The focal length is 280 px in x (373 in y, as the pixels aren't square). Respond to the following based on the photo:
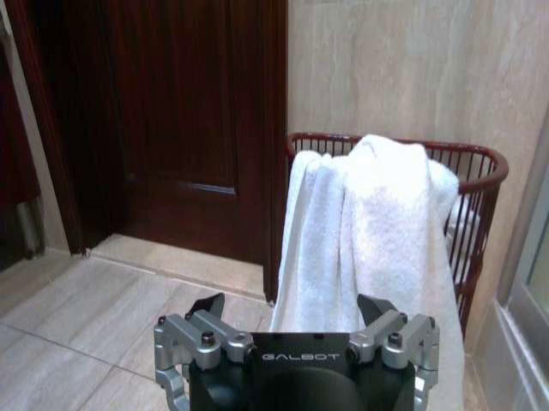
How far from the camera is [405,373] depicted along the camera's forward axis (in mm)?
120

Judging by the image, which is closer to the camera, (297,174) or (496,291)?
(297,174)

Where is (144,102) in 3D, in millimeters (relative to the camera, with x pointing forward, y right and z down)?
(856, -421, -253)

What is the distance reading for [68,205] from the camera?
3.070ft

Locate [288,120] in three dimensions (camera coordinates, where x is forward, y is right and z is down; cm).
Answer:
(62.8, 2.2, -15.3)

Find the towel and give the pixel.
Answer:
(377, 231)

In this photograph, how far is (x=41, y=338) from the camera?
72.6 cm

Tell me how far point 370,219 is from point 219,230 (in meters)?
0.643

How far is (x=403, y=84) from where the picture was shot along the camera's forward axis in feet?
1.787

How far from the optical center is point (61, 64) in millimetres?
840

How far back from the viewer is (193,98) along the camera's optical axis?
80.4 cm

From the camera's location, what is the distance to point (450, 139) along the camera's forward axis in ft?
1.798

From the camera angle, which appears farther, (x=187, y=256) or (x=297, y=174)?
(x=187, y=256)

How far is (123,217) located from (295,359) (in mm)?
1078

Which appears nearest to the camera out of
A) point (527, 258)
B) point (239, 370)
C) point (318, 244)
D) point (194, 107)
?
point (239, 370)

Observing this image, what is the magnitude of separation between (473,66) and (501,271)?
32.7 centimetres

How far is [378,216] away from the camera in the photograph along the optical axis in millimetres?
345

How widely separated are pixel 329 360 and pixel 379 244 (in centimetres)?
24.5

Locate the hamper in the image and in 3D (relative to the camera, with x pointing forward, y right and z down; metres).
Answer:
(476, 183), at (0.393, 0.282, -0.028)
